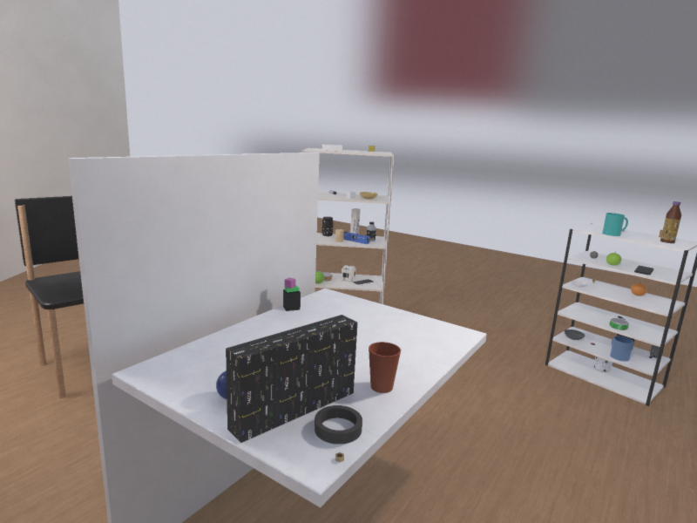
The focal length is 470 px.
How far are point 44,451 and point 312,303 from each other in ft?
3.906

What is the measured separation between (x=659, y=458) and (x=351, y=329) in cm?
168.9

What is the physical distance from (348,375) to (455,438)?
113.7cm

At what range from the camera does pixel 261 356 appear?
0.908 metres

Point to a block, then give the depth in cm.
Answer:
(291, 301), 158.3 cm

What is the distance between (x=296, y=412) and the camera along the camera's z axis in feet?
3.302

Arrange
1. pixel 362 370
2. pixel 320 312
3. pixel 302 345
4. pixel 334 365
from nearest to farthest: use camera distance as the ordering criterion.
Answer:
pixel 302 345
pixel 334 365
pixel 362 370
pixel 320 312

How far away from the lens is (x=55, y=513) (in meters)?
1.529

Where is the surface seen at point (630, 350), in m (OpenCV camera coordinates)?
(1.432, 0.454, 2.408)

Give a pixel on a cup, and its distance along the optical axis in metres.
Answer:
[383,365], 1.096 metres

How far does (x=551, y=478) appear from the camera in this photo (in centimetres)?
180.1

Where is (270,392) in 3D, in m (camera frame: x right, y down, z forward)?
(-0.155, 0.261, 0.944)

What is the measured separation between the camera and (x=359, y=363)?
1264 mm

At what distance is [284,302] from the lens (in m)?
1.602

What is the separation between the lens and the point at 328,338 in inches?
40.10

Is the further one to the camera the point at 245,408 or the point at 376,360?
the point at 376,360

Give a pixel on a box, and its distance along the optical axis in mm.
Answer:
[288, 375], 966 mm

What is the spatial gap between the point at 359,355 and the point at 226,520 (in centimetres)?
75.8

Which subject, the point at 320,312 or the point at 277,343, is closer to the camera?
the point at 277,343

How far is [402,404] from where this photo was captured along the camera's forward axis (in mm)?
1082
